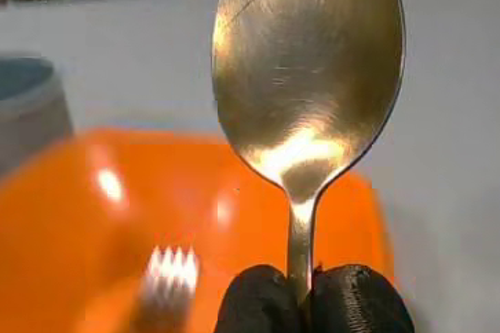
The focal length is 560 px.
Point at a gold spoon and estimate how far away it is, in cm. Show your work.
Position in the image: (303, 55)
Edges: (218, 114), (390, 114)
Size in pixels = 390 − 218 = 172 px
True size ≈ 3.8 cm
Depth = focal length × true size ÷ size in pixels = 560 × 3.8 ÷ 172 = 12.4 cm
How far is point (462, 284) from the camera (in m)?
0.300
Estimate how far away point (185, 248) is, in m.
0.280
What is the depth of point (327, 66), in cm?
11.7
